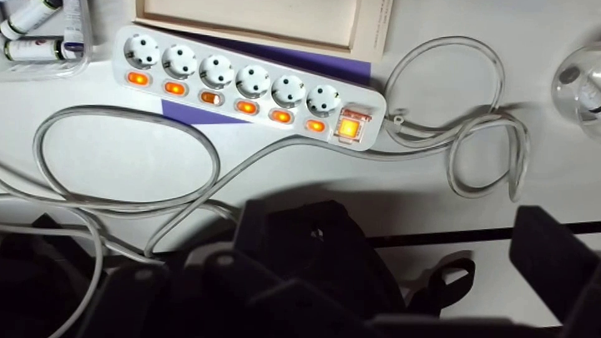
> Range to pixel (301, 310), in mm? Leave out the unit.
89
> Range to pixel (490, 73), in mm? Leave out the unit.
565
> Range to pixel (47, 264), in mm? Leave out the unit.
613
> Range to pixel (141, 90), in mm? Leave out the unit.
527
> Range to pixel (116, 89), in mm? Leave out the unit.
560
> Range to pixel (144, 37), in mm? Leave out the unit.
517
